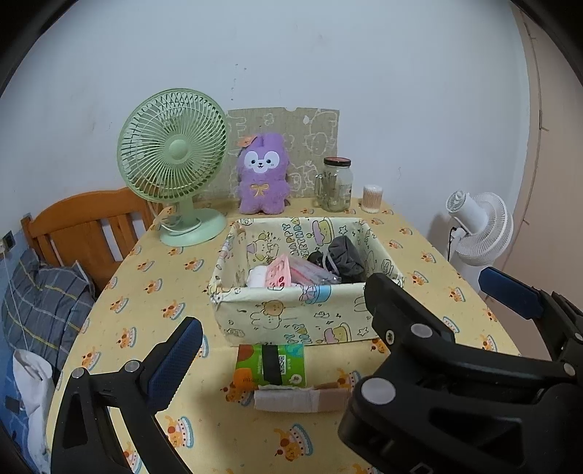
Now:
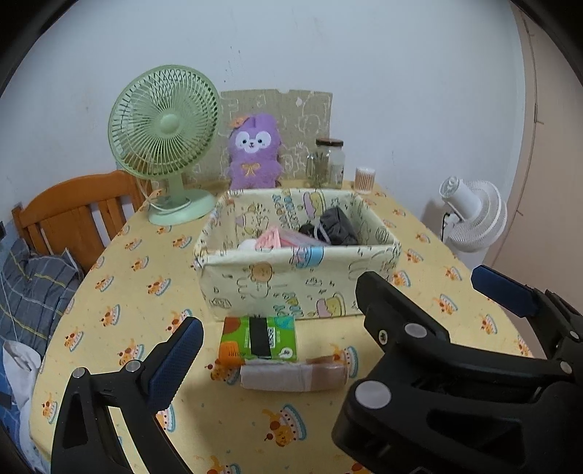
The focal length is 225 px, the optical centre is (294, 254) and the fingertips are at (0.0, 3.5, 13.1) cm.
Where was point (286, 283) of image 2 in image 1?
[296, 316]
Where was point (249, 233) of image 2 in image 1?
[260, 260]
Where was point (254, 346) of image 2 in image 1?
[267, 372]
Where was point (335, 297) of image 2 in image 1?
[341, 326]
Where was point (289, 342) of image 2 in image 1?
[298, 369]
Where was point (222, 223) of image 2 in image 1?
[234, 254]
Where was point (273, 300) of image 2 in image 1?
[283, 330]
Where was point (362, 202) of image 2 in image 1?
[369, 230]
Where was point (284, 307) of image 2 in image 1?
[294, 336]
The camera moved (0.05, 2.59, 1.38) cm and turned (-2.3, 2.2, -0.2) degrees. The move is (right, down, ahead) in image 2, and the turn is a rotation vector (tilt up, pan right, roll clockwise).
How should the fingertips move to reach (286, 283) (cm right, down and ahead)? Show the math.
In image 1: (296, 316)
Lens distortion: too large to triangulate
Estimated depth ~ 20.4 cm
Right of the camera = (x - centre x) * depth / focal length = (286 - 294) * 20.4 / 225 = -0.7 cm
Down from the camera = (y - centre y) * depth / focal length = (283 - 254) * 20.4 / 225 = 2.6 cm
Offset = (right, down, depth) - fingertips = (-0.7, 2.6, 20.4) - (0.0, 3.5, 13.1) = (-0.7, -0.9, 7.3) cm
Would closing now pinch that exact spot? no
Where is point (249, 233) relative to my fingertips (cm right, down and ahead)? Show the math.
In image 1: (260, 260)
Lens distortion: small
Without the rotation = (260, 260) rotated by (2.3, -2.2, 0.2) degrees = (251, 251)
Shift in y = 251 - 233 = 18 px
Pixels from centre = 251 - 254 = -3 px
Depth = (focal length * move down - pixels from centre * move ahead) / shift = (225 * 2.59 - (-3) * 1.38) / 18 = (582.75 - (-4.14)) / 18 = 586.89 / 18 = 32.6 cm
Right of the camera = (x - centre x) * depth / focal length = (249 - 294) * 32.6 / 225 = -6.5 cm
Down from the camera = (y - centre y) * depth / focal length = (233 - 254) * 32.6 / 225 = -3.0 cm
Offset = (right, down, depth) - fingertips = (-6.5, -3.0, 32.6) - (0.0, 3.5, 13.1) = (-6.5, -6.5, 19.5) cm
Would closing now pinch that exact spot? no
